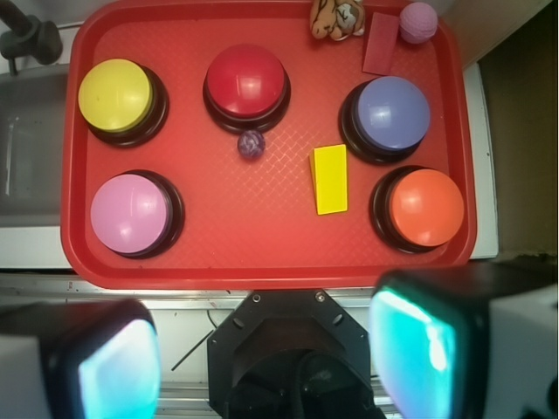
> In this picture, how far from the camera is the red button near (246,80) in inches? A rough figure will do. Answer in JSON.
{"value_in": 10}
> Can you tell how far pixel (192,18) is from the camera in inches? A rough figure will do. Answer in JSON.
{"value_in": 12}
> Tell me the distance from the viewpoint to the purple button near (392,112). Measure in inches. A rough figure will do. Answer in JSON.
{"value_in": 10}
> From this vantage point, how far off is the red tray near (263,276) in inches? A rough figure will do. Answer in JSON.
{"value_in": 11}
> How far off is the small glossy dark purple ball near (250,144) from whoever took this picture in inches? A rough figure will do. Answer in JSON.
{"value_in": 10}
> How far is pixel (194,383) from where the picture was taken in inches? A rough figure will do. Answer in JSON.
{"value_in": 11}
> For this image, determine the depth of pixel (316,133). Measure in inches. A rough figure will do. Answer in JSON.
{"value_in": 11}
